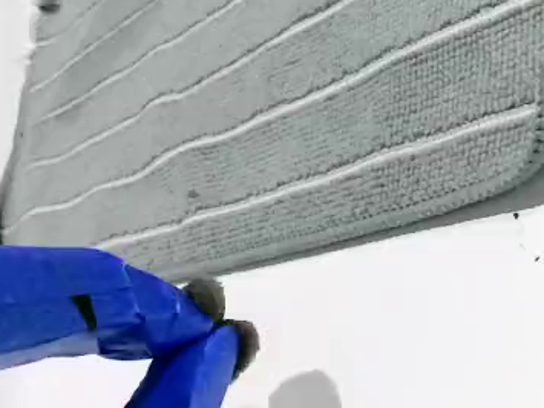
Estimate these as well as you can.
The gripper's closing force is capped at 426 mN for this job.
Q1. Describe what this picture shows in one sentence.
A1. A blue gripper with dark fingertips is near the edge of a grey striped cloth or mat lying on a white surface.

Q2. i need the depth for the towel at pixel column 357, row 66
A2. 164 millimeters.

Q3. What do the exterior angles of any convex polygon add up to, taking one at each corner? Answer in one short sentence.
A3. They always add up to 360 degrees.

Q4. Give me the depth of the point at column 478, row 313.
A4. 127 millimeters.

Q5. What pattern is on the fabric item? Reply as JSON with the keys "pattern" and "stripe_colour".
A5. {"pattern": "stripes", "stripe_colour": "white"}

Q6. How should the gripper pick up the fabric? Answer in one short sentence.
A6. Pinch it gently by an edge or corner and lift slowly so it doesn't bunch up.

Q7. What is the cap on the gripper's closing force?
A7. 426 mN

